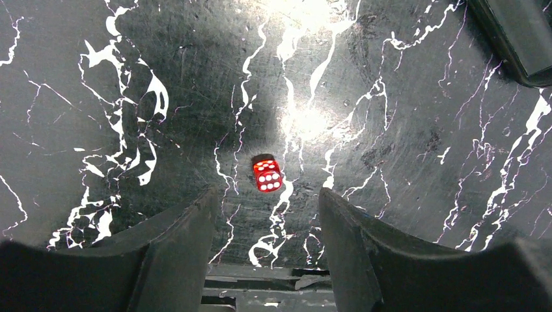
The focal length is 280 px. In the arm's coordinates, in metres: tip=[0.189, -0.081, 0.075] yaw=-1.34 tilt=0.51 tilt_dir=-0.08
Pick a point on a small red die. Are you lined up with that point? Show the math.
Small red die: at (267, 172)
Where the gripper would land: (253, 151)
Error right in the image ≈ 0.007 m
Error up in the image ≈ -0.009 m
Image right, in the arm's axes = (cos(yaw), sin(yaw)) = (cos(-1.34), sin(-1.34)) = (0.229, -0.973)
Image up, in the arm's axes = (-sin(yaw), cos(yaw)) = (0.973, 0.229)
Move = error right * image right + error up * image up = 0.007 * (0.229, -0.973) + (-0.009) * (0.973, 0.229) = (-0.007, -0.009) m
Goal = tip + move = (0.189, -0.081) + (-0.007, -0.009) = (0.182, -0.090) m
Length of the move = sqrt((-0.007)^2 + (-0.009)^2) = 0.011 m
Lined up (within 0.02 m)? 0.011 < 0.02, so yes
